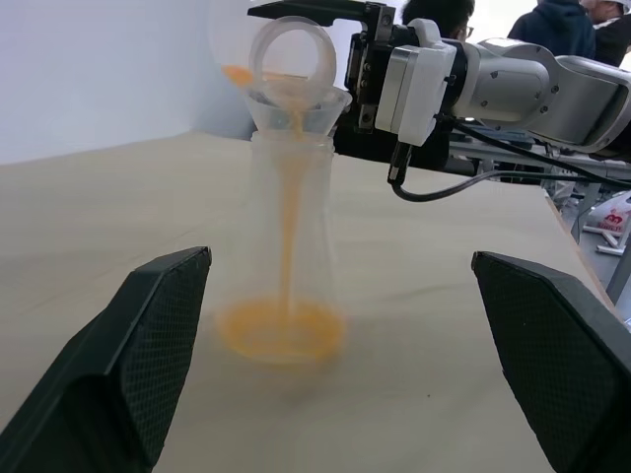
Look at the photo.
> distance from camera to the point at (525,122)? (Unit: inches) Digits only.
10.6
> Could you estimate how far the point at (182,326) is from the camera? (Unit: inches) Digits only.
3.2
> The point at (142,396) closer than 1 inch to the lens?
no
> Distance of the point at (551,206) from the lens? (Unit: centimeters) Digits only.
65.2
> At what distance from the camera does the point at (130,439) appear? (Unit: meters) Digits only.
0.062
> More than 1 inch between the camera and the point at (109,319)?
yes
